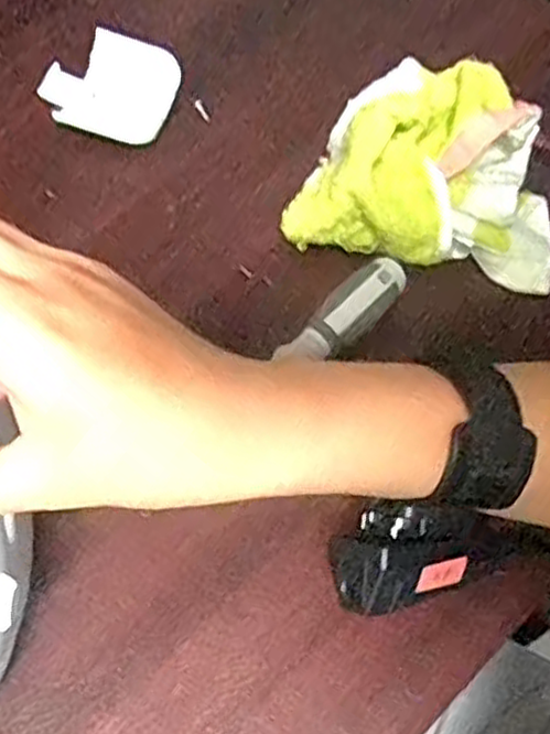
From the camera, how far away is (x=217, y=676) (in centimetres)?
34.4

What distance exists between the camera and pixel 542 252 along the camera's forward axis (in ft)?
1.555

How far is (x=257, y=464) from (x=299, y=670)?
5.52 inches

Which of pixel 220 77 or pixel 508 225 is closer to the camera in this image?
pixel 508 225

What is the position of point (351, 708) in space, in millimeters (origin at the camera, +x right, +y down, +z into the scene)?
(34, 153, 340)

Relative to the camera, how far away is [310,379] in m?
0.282

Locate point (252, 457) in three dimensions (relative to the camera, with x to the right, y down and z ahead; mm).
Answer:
(-7, 30, 258)

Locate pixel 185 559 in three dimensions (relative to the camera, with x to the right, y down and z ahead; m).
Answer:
(-0.043, 0.093, 0.377)

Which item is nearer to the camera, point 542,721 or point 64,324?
point 64,324

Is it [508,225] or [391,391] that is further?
[508,225]

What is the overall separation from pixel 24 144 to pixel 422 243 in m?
0.303

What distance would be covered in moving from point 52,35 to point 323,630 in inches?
16.73

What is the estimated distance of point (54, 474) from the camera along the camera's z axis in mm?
237

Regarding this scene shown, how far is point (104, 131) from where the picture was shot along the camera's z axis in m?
0.531

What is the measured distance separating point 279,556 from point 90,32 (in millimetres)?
372

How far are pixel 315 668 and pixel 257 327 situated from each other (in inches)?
14.73

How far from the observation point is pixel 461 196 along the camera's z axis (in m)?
0.465

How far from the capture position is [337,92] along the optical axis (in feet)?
1.894

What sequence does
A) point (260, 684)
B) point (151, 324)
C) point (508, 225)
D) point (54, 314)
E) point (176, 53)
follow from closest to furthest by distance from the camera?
point (54, 314) → point (151, 324) → point (260, 684) → point (508, 225) → point (176, 53)

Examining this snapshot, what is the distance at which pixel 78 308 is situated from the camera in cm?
23.9

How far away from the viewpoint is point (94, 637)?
0.351 metres

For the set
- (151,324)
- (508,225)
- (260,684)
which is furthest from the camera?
(508,225)

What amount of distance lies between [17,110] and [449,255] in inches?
12.48
